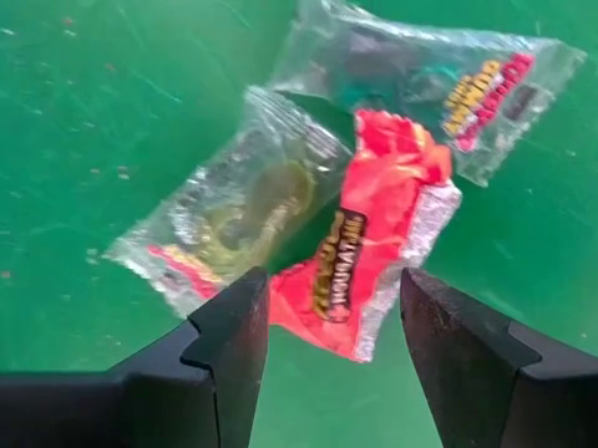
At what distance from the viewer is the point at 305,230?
0.124 metres

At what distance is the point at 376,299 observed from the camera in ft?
0.365

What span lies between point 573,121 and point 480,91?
0.031 metres

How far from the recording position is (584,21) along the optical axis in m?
0.102

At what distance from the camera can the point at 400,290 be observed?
0.107 m

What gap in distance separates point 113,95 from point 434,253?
11.2cm

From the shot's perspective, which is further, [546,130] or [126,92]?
[126,92]

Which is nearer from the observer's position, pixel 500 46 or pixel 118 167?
pixel 500 46

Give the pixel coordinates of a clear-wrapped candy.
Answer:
(232,222)

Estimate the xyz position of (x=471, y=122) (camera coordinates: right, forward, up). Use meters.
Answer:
(0.045, 0.103, 0.026)

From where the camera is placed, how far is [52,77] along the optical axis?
0.133 meters

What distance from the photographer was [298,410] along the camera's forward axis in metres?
0.143

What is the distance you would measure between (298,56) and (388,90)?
2.8cm

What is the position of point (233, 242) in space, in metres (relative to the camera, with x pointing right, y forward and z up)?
(-0.021, 0.130, -0.006)

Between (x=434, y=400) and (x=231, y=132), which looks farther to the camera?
(x=231, y=132)

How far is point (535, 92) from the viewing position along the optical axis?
0.333 ft

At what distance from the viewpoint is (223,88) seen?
0.123 m

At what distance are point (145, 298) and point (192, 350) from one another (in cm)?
8.8

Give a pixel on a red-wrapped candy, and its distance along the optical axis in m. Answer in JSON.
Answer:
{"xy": [374, 217], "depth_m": 0.099}
